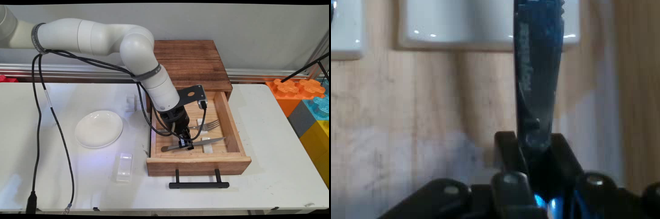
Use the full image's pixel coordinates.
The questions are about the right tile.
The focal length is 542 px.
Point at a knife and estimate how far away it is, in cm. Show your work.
Location: (539, 12)
Edge pixels: (514, 15), (562, 15)
Size in the image = 562 - 514 = 48 px
Actual size ≈ 1.5 cm
Depth = focal length * actual size / size in the image = 542 * 1.5 / 48 = 16.9 cm
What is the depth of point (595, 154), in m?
0.24
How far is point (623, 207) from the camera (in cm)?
12.0
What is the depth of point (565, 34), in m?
0.23
